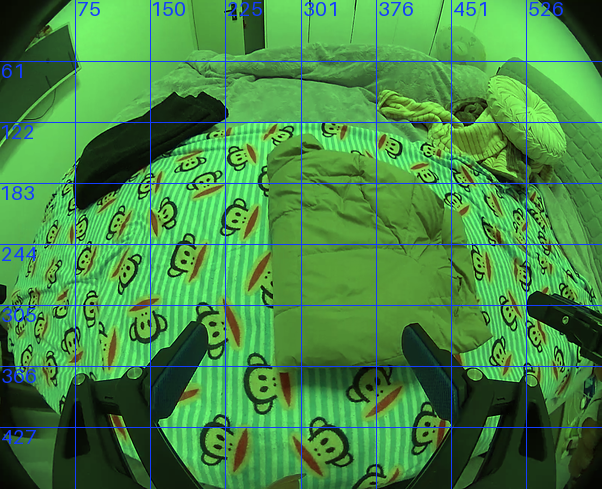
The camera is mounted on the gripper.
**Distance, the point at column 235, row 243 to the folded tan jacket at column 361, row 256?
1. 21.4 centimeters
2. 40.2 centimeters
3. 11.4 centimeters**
1.

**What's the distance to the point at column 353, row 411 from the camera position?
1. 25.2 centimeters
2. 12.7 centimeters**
1.

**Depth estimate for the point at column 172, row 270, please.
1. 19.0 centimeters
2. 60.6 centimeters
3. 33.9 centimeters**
3.

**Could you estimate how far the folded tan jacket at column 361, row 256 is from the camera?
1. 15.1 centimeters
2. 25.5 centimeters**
2.

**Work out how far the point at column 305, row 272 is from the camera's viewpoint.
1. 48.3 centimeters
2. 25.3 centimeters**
2.

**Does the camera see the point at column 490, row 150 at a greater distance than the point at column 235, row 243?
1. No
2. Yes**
2.

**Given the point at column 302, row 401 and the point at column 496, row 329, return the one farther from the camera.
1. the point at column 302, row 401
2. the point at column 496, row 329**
2.

